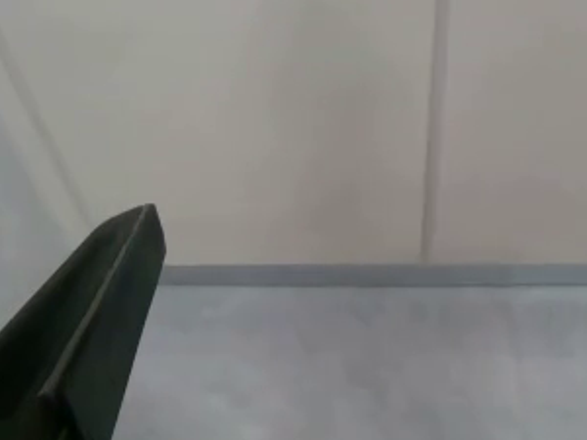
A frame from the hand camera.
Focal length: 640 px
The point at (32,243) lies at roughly 70.8 cm from the camera.
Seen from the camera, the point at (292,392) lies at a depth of 77.2 cm.
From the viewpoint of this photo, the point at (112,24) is 57.3 cm away.
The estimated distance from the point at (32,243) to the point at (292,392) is 33.6 cm.
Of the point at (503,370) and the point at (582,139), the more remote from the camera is the point at (503,370).
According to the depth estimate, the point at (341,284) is 88.5 cm from the camera.
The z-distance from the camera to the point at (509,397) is 74.5 cm.
